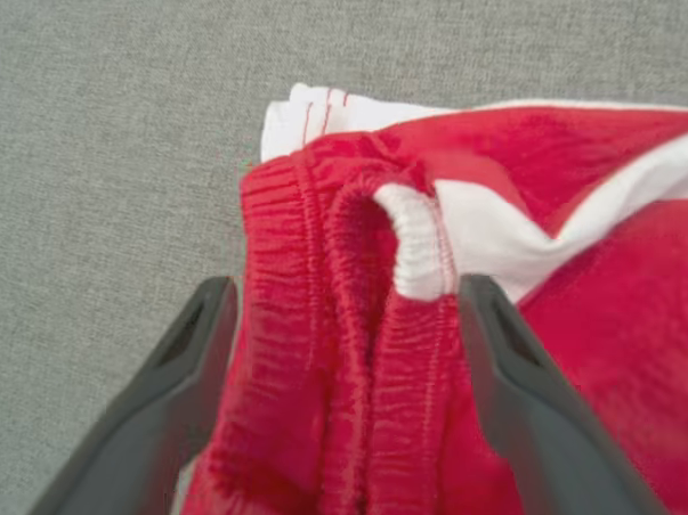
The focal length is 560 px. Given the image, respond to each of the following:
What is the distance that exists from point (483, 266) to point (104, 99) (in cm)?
16.3

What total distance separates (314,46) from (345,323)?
10.3cm

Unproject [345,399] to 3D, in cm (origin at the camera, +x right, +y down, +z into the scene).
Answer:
(0.0, 3.1, 12.4)

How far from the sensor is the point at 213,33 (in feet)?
0.650

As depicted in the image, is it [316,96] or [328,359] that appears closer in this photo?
[328,359]

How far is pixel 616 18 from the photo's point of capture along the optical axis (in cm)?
15.5

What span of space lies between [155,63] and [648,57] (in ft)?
0.531

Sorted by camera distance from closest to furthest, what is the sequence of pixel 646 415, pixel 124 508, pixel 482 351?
pixel 124 508
pixel 482 351
pixel 646 415

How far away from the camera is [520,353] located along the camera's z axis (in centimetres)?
8.8

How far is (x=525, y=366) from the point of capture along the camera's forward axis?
8.4 cm

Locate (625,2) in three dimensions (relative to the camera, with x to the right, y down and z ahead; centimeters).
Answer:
(7.8, -7.1, 15.5)

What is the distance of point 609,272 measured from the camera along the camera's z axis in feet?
0.385

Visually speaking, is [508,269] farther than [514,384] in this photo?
Yes

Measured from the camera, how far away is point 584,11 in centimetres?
15.8

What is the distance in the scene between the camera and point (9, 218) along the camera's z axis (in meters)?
0.218

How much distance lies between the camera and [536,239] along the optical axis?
114 millimetres

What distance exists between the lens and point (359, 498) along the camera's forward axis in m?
0.120

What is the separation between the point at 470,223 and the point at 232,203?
93mm

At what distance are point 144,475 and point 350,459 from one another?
6.2 centimetres

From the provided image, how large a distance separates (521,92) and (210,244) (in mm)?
107

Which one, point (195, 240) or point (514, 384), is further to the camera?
point (195, 240)

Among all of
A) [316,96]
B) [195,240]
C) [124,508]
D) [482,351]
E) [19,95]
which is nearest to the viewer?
[124,508]

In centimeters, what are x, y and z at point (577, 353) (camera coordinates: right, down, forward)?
(4.9, 2.0, 11.9)
